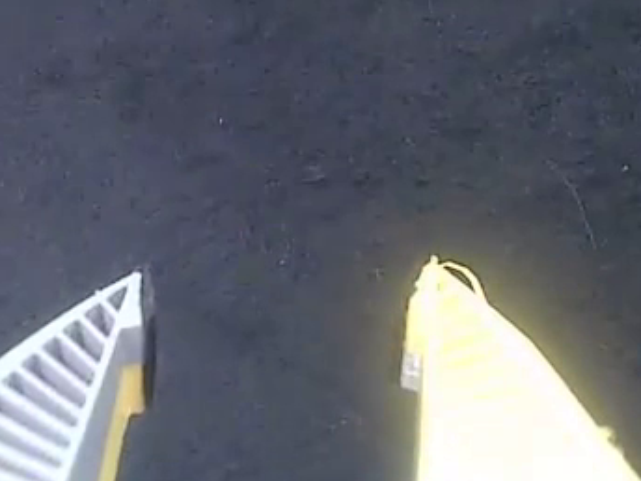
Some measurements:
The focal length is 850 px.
Q1. Depth of the point at (161, 86) minus depth of the point at (509, 431) in m?
A1. 0.136 m

Q2. Depth of the point at (0, 23) minus depth of the point at (621, 316) in m?
A2. 0.042 m

Q3. Depth of the point at (520, 172) minus depth of the point at (459, 435) in m?
A3. 0.117 m

Q4. What's the as-the-crow-flies distance from the point at (0, 23) to the point at (530, 213) in m?
A4. 0.164 m

Q5. Compute the depth of the point at (530, 213) in camera coordinates. In m, please.
A5. 0.214 m

Q6. what's the real distance the point at (621, 316) to the point at (459, 435)
In m, please.
A6. 0.119 m

